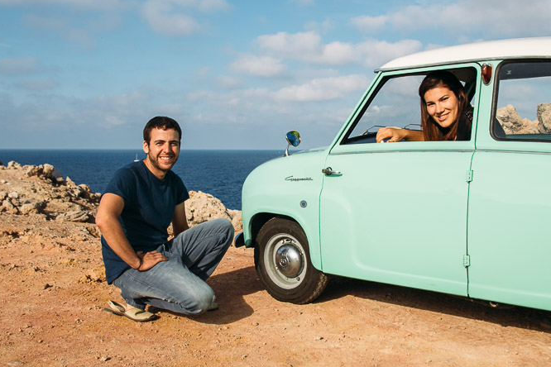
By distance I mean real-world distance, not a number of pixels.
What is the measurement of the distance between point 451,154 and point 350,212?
940 millimetres

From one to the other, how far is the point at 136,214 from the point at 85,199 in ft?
33.4

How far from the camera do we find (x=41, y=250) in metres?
6.89

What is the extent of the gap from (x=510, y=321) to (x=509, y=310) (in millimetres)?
299

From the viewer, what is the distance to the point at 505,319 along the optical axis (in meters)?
4.22

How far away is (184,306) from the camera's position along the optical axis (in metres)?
4.23

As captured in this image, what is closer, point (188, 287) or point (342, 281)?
point (188, 287)

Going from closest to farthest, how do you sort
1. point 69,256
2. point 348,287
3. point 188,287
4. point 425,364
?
point 425,364 → point 188,287 → point 348,287 → point 69,256

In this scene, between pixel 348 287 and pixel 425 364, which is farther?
pixel 348 287

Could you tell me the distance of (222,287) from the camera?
18.0 ft

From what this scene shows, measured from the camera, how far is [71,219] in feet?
33.6

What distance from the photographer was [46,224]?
9153mm

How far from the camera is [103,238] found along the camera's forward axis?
4338 millimetres

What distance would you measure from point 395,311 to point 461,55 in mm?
2302

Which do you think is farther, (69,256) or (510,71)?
(69,256)

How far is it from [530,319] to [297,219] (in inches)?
85.3

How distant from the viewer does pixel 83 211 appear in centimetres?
1071

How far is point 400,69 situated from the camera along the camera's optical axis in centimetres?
406

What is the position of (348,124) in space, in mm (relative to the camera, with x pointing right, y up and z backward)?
(641, 518, -4326)

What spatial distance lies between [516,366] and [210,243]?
109 inches

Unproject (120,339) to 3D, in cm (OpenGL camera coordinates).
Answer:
(-124, -125, -402)

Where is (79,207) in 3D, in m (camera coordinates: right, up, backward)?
(-4.54, -0.57, -11.62)

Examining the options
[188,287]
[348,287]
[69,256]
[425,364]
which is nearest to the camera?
[425,364]
